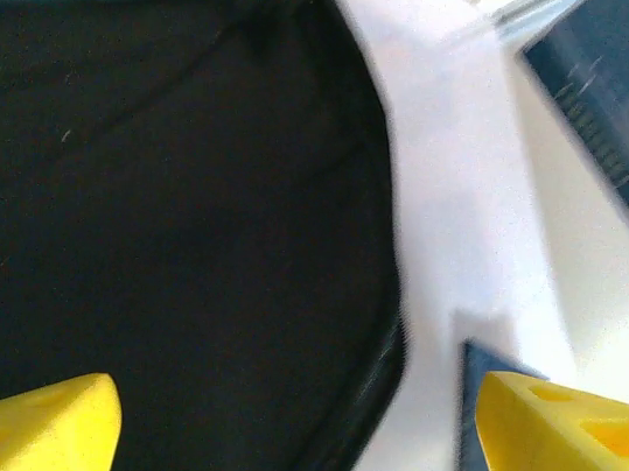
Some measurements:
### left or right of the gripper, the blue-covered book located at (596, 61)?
Right

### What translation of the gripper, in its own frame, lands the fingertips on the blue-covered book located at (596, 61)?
Right by 0.086 meters, up by 0.056 meters, forward by 0.072 meters

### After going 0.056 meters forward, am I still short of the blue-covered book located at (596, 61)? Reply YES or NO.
YES

